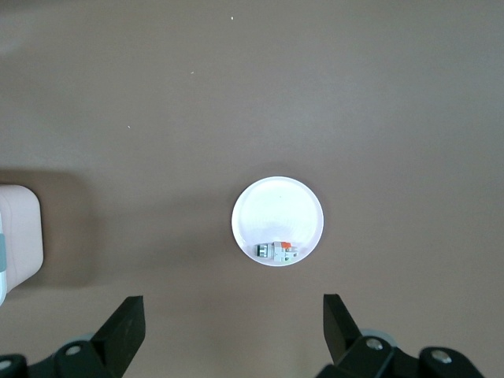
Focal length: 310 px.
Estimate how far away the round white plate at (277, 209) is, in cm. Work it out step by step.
Physical span ~ 18.6 cm
Opposite edges: (231, 221), (323, 221)
Apparent span = 323 - 231 = 92 px
Depth = focal length * physical span / apparent span = 310 * 18.6 / 92 = 62.7 cm
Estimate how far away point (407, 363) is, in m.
0.101
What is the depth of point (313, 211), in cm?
62.1
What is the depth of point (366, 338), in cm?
11.5
